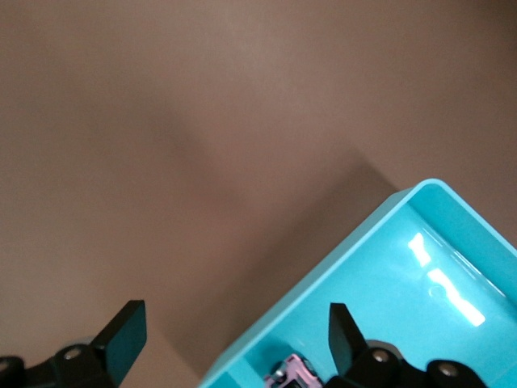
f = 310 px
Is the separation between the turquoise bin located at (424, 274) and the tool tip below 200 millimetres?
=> no
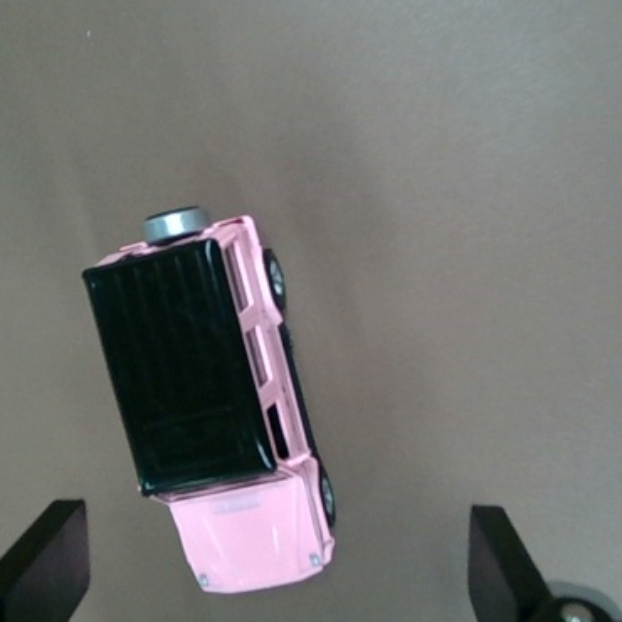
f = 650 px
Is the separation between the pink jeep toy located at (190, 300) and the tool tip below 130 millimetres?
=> yes
